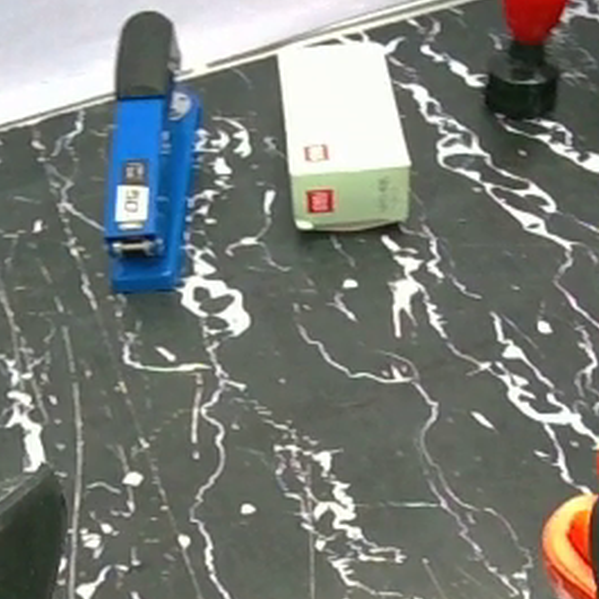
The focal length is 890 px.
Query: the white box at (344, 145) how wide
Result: About 5.5 centimetres across.
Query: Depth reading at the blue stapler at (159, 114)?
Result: The camera is 42.3 centimetres from the blue stapler at (159, 114).
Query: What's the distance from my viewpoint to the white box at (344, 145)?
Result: That's 41.6 centimetres.
